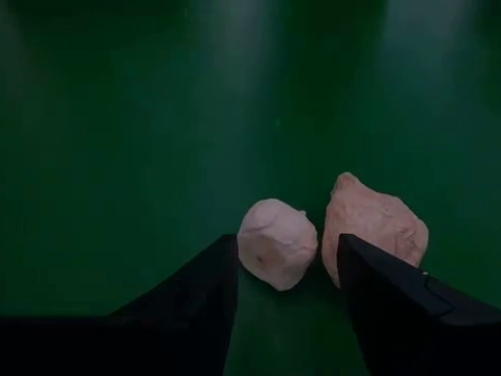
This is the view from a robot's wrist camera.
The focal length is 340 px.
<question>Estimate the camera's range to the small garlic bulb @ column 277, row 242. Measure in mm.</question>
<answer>132 mm</answer>
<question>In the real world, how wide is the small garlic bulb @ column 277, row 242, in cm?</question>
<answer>3 cm</answer>
